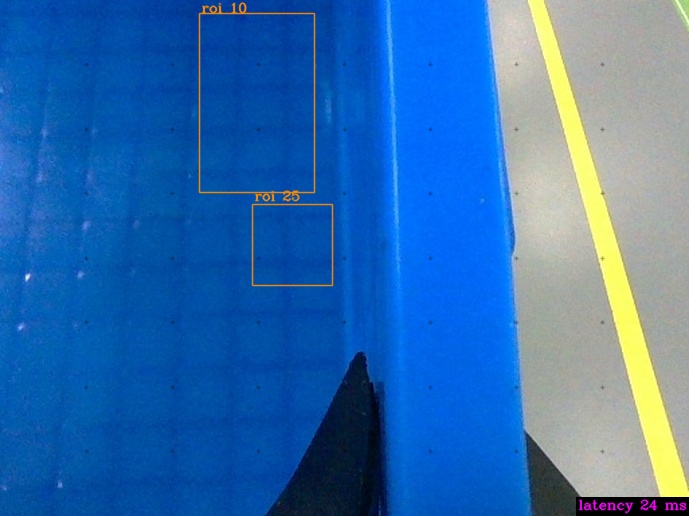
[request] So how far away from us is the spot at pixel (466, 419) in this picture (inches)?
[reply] 2.6 inches
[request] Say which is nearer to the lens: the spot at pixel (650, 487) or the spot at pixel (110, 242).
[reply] The spot at pixel (110, 242)
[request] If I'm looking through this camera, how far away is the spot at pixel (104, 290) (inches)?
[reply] 8.9 inches
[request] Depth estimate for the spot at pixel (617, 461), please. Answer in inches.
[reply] 42.9 inches
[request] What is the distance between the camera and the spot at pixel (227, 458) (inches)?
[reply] 8.3 inches
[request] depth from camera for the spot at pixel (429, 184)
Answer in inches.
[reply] 2.8 inches
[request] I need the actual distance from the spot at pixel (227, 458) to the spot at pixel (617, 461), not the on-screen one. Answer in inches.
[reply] 44.2 inches
